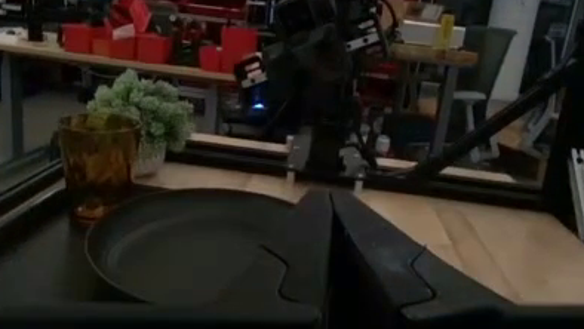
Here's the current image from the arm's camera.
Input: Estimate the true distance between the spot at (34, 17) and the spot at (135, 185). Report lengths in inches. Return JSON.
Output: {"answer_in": 94.5}
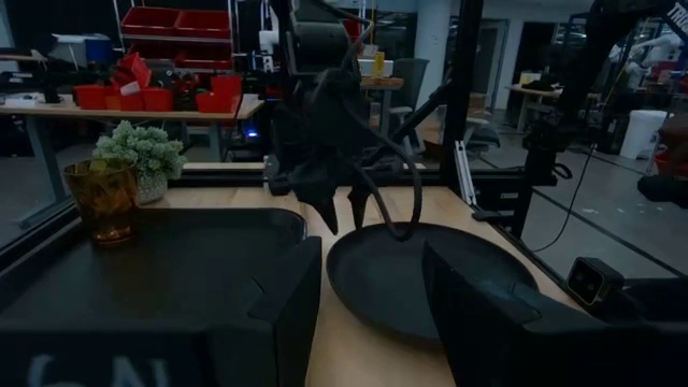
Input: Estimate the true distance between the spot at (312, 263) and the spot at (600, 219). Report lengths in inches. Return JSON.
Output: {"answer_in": 127.0}
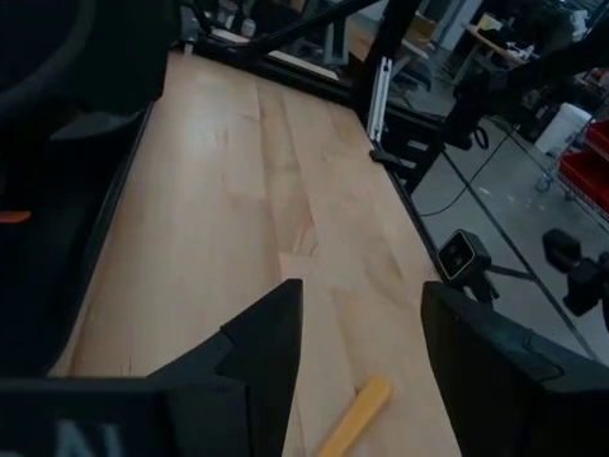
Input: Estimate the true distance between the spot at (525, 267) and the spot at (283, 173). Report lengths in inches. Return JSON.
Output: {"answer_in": 94.3}
